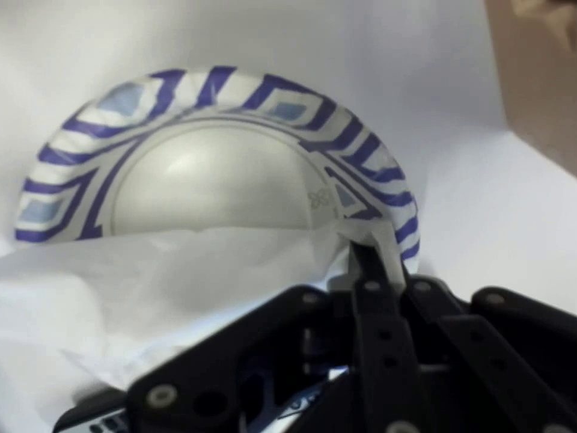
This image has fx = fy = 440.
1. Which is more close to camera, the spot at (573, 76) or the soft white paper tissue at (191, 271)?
The spot at (573, 76) is the nearer one.
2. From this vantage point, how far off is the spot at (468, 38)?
Roughly 16.6 cm from the viewpoint.
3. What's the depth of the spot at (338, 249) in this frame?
16.7 cm, roughly.
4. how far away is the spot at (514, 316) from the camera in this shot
About 11.2 cm.
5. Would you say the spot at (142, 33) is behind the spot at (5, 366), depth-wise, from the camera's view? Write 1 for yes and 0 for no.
0
